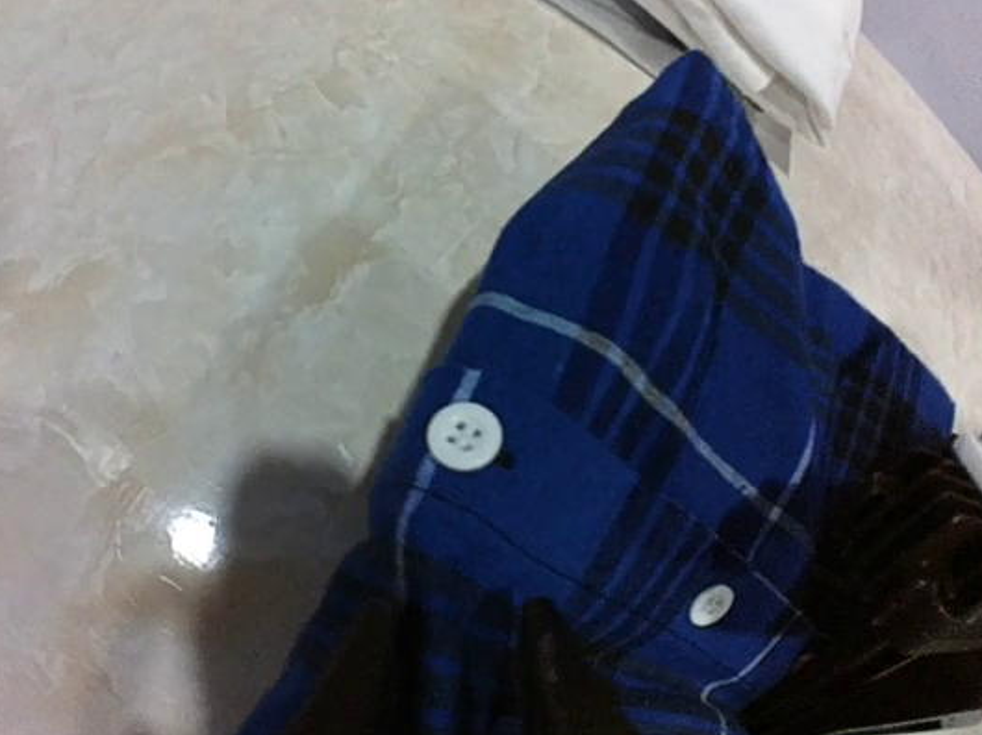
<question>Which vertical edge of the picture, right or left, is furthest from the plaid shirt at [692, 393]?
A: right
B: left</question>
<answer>B</answer>
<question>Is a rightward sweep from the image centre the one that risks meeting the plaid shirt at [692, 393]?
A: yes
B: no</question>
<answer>A</answer>
